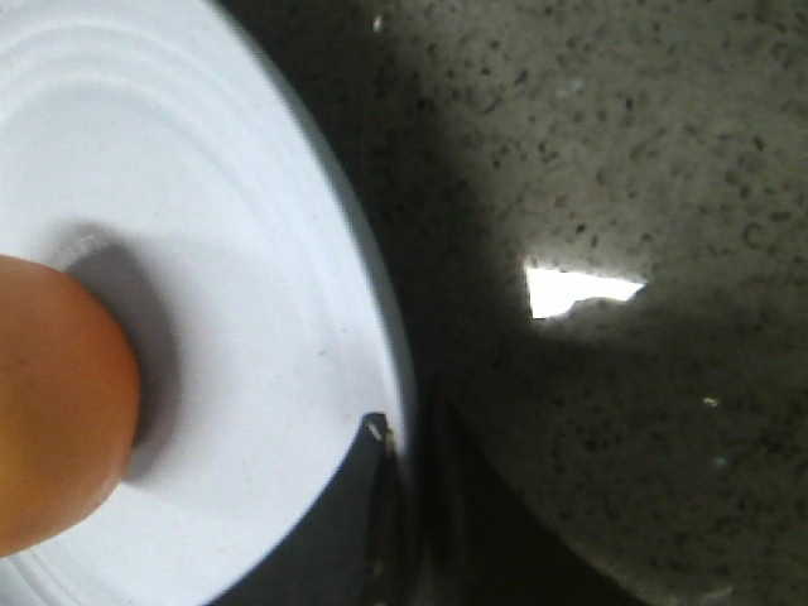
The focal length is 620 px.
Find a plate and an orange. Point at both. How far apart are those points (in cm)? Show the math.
Plate: pixel (169, 173), depth ≈ 14.3 cm
Orange: pixel (68, 366), depth ≈ 13.8 cm
Difference across the image ≈ 4.8 cm
Depth difference = 14.3 − 13.8 = 0.5 cm
Distance = √(difference across the image² + depth difference²) = √(4.8² + 0.5²) = 4.8 cm
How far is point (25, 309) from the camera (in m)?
0.14
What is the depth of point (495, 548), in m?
0.07
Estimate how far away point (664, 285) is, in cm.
11.0
